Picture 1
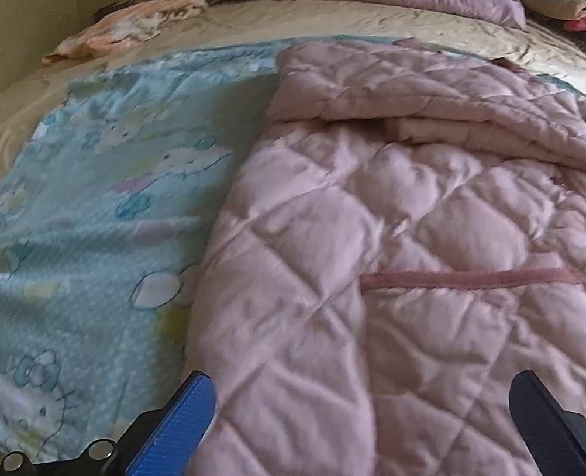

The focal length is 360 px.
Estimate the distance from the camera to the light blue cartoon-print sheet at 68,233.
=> About 246 mm
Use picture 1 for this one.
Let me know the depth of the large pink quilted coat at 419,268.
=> About 187 mm
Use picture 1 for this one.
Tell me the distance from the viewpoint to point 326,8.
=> About 928 mm
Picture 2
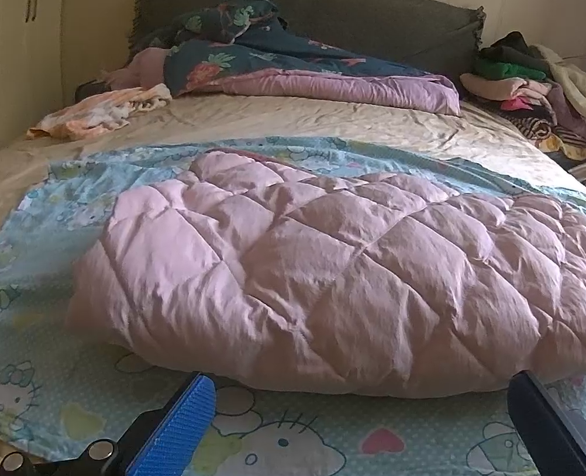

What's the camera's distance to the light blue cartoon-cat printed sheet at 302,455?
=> About 219 mm
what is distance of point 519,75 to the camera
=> About 1498 mm
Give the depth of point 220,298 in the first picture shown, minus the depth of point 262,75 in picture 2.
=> -1106 mm
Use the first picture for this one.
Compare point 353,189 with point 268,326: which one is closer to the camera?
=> Point 268,326
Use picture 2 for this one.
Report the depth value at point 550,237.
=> About 297 mm
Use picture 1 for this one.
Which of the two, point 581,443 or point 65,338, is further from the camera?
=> Point 65,338
